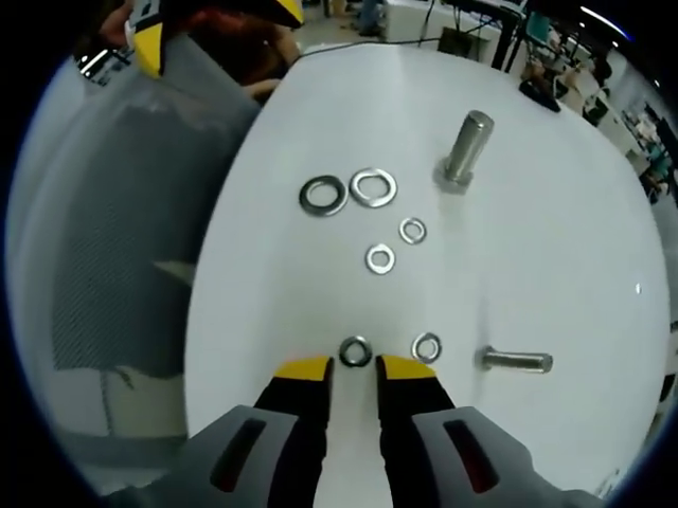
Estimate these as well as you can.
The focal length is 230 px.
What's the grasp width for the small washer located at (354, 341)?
The estimated width of the small washer located at (354, 341) is 1.9 cm.

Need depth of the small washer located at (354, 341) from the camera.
From where the picture was taken, the small washer located at (354, 341) is about 12.7 cm away.

